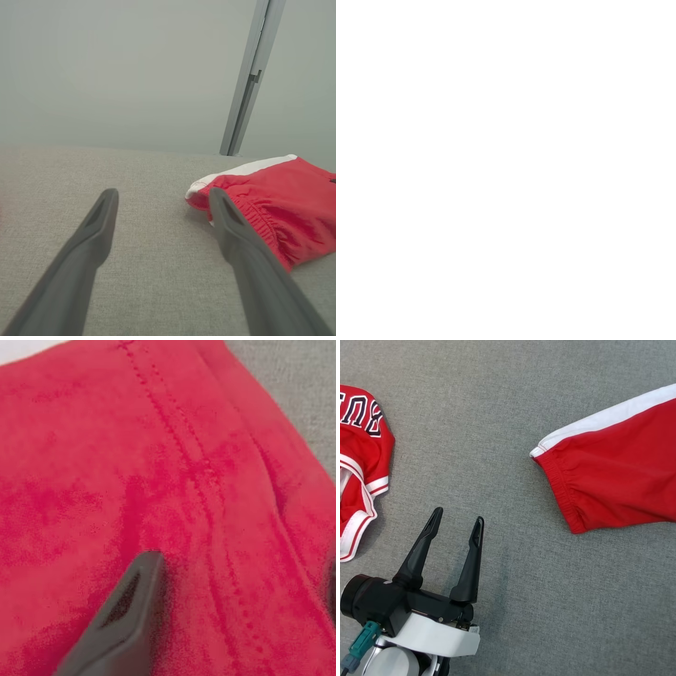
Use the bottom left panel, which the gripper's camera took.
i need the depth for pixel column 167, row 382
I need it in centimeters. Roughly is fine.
I'd say 14 cm.

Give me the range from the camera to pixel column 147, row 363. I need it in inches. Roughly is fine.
Around 6 in.

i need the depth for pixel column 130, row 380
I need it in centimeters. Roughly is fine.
Estimated at 14 cm.

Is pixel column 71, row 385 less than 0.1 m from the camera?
No.

